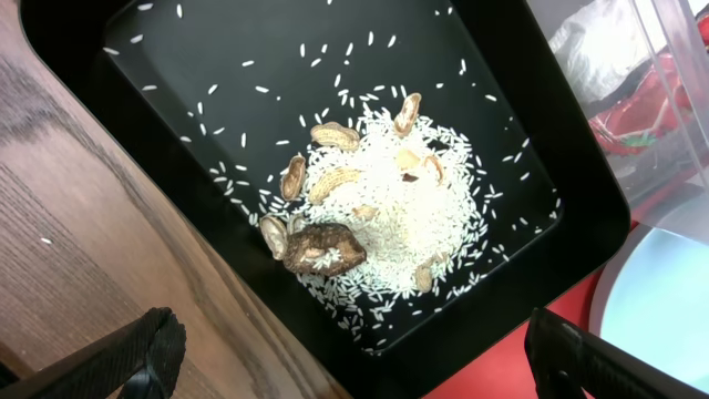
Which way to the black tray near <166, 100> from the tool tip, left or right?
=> left
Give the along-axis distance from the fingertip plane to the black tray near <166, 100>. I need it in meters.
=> 0.123 m
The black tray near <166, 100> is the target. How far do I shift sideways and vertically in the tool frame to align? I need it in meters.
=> 0.099 m left, 0.037 m up
